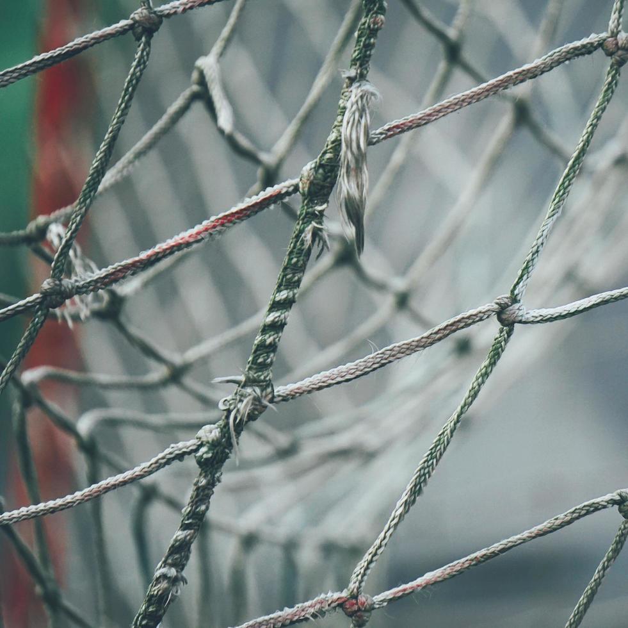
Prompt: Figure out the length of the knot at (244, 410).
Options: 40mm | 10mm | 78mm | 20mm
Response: 40mm

